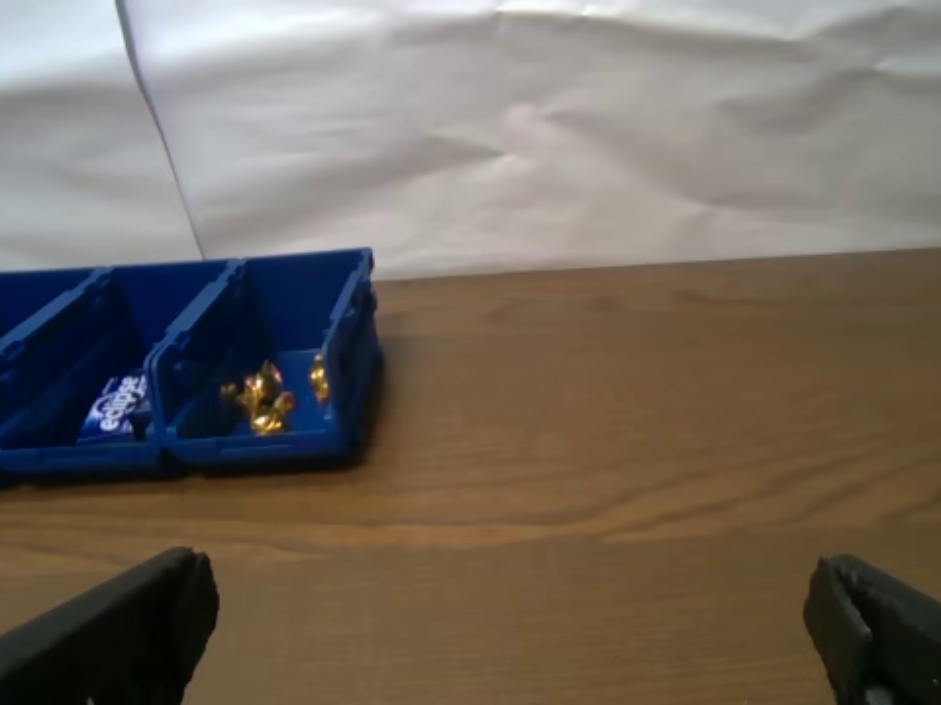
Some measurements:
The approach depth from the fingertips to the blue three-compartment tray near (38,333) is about 10.7 in.
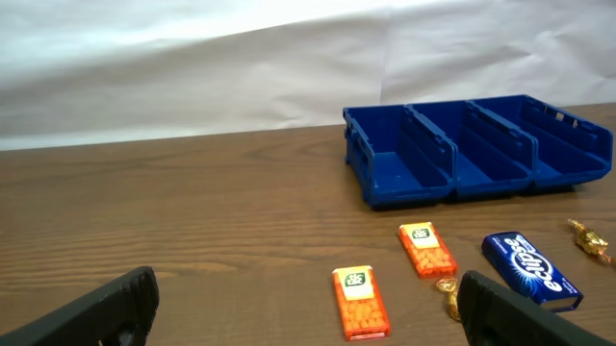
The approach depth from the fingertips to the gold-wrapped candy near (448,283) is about 6.0 in.
